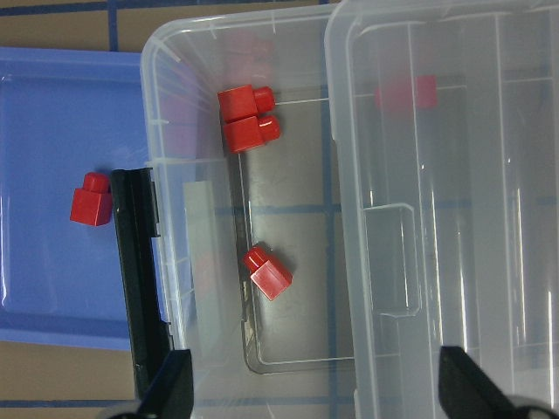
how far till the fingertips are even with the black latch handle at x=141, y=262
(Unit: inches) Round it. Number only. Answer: 6
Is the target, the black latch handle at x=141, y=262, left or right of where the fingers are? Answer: left
